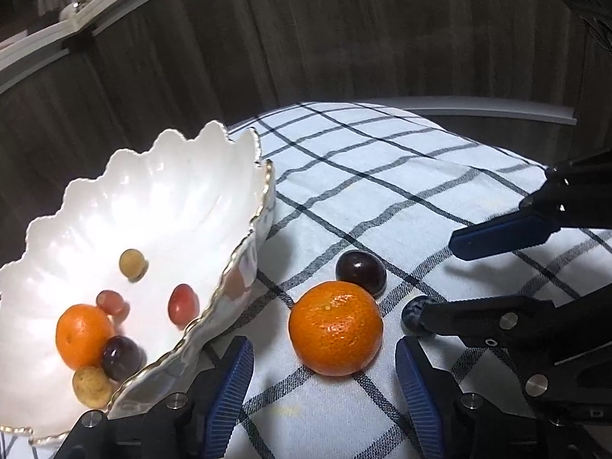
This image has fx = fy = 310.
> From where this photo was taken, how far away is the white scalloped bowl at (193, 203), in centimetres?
roughly 25.5cm
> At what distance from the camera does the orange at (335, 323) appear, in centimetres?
roughly 12.8cm
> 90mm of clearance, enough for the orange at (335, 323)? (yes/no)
yes
